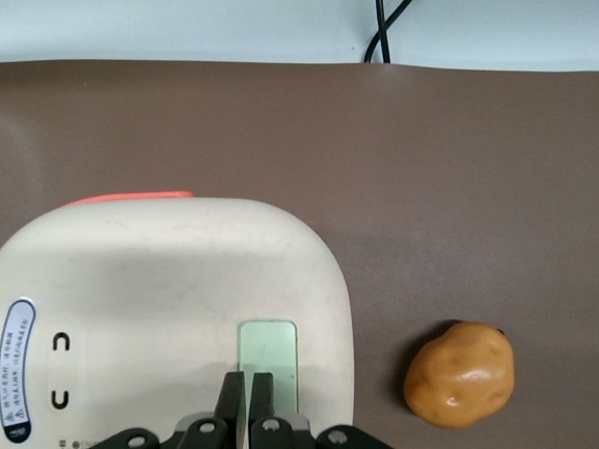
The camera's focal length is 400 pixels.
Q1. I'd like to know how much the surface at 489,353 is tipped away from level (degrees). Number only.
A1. 21

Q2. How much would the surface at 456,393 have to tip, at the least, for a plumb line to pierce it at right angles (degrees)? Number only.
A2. 2

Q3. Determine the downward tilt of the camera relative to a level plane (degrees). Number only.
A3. 82

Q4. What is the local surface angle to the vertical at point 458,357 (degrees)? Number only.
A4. 54

